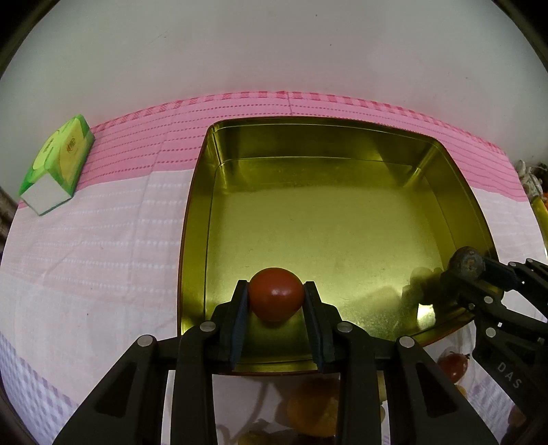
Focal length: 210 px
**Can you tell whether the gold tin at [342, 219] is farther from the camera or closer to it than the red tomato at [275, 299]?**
Farther

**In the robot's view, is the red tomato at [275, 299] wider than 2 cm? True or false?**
True

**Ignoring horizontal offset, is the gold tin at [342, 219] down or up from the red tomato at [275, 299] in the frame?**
Up

